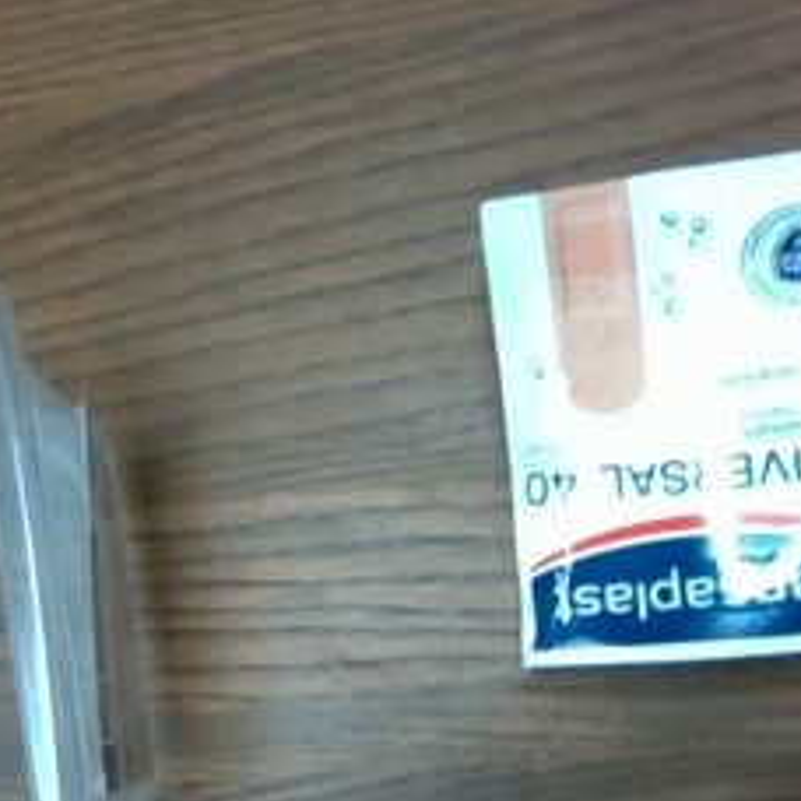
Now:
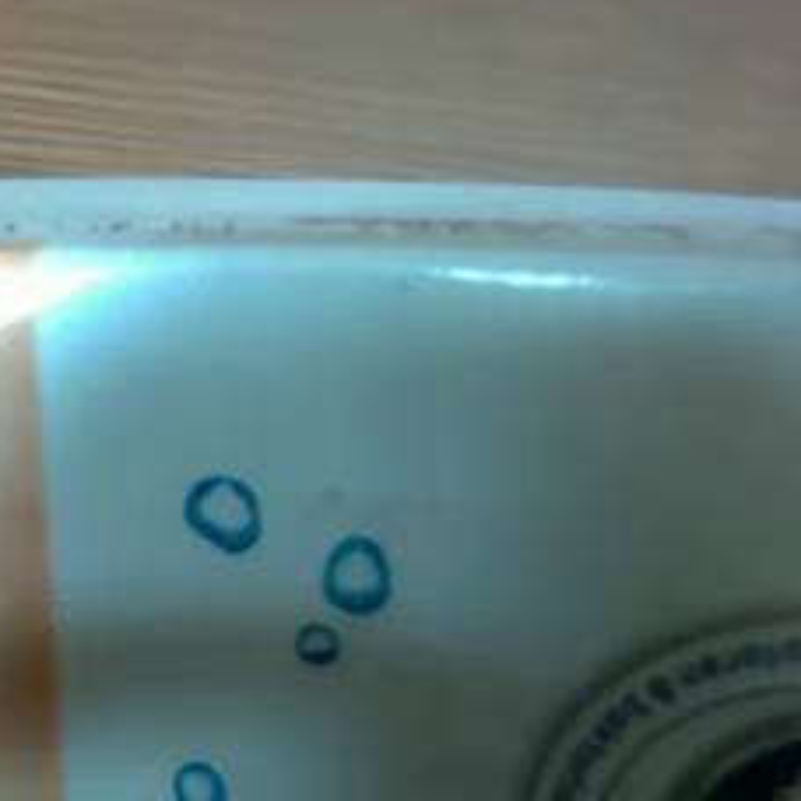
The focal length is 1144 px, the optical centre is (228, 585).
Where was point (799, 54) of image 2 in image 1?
out of view
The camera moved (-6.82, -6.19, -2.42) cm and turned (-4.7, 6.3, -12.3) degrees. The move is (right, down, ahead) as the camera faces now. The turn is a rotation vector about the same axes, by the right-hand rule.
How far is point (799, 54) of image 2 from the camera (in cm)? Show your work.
Same point in image 1: out of view, so can't triangulate
Depth ~ 31.4 cm
